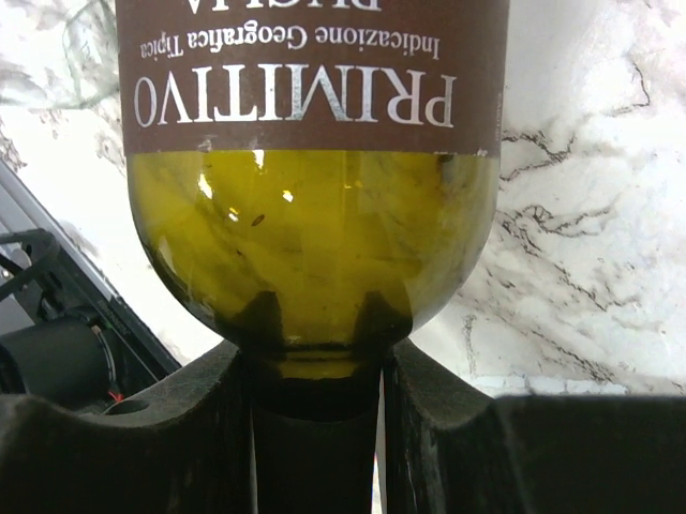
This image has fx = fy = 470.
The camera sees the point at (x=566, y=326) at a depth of 17.3 cm.
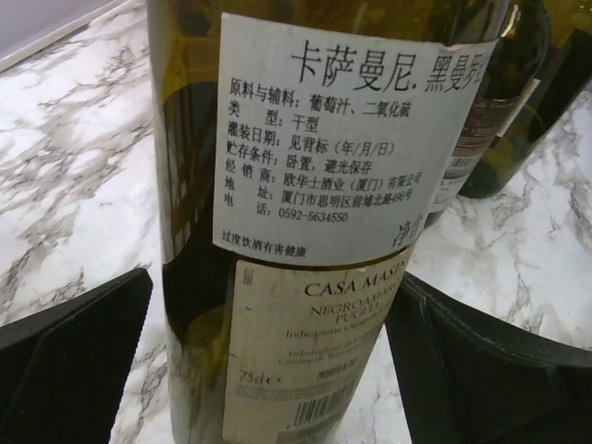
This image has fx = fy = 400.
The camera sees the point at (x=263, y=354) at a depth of 10.1 cm.
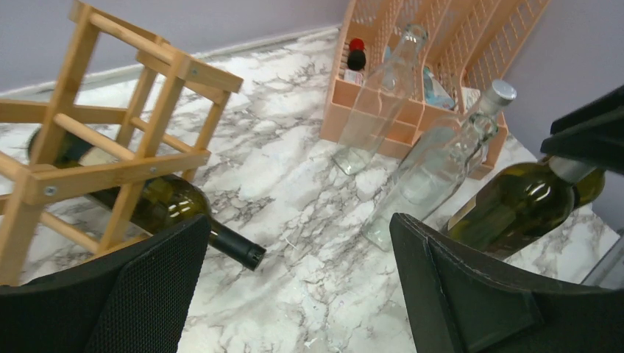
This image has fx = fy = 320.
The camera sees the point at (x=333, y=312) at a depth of 42.9 cm.
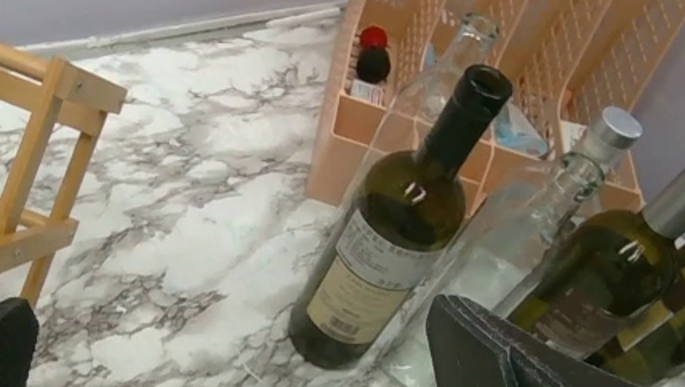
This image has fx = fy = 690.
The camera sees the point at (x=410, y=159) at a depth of 45.3 cm.
